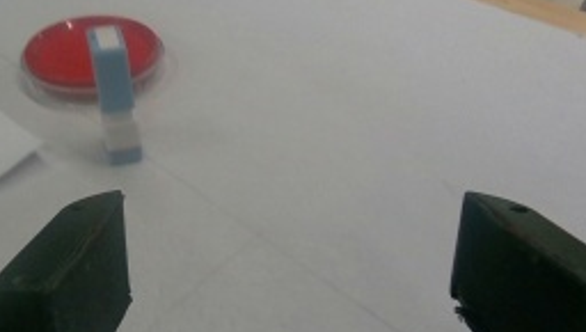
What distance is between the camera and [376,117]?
0.919 feet

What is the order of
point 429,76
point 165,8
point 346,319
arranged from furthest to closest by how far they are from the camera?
point 165,8 → point 429,76 → point 346,319

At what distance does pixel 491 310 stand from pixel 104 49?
0.168 metres

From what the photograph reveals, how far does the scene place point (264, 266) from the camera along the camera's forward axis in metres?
0.197

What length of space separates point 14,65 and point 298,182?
18.8cm

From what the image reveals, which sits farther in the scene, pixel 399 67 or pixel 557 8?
pixel 557 8

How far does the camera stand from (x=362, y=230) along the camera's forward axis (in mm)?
218

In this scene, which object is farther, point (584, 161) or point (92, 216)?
point (584, 161)

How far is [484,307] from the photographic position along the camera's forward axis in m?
0.092

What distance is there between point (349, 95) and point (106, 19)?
0.156 metres

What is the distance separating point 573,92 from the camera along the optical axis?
0.320m

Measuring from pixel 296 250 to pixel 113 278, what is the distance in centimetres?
12.5

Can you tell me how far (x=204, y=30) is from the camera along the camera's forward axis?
1.100 feet

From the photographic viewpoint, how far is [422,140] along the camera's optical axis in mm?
269

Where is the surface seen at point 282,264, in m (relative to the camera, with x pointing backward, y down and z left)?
(-0.199, 0.040, 0.004)

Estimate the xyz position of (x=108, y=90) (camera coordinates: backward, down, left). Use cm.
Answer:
(-20.4, -3.2, 7.7)

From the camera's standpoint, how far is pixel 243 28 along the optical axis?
1.127 feet
